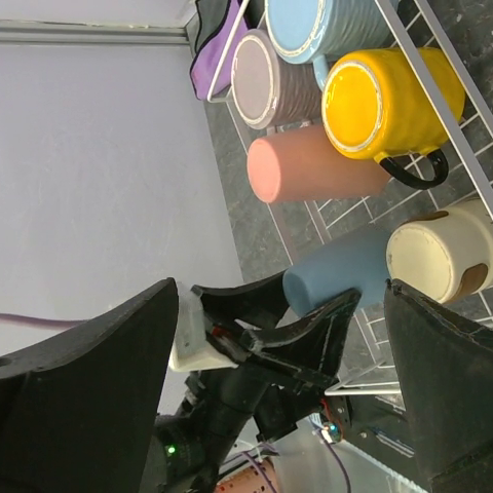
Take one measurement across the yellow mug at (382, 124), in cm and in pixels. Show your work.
True size ≈ 11.8 cm
Endpoints: (345, 57), (417, 188)
Apparent size = √((417 − 345)² + (188 − 57)²) = 149 px
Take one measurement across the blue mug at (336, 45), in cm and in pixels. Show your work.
True size ≈ 10.2 cm
Endpoints: (273, 45), (383, 45)
Apparent size = 383 − 273 = 110 px
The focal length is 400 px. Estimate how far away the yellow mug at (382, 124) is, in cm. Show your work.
Depth = focal length × true size ÷ apparent size = 400 × 11.8 ÷ 149 = 31.7 cm
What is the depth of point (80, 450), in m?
0.08
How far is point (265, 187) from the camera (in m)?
0.37
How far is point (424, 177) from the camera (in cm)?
42.7
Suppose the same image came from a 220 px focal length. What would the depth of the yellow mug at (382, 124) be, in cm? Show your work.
Depth = focal length × true size ÷ apparent size = 220 × 11.8 ÷ 149 = 17.4 cm
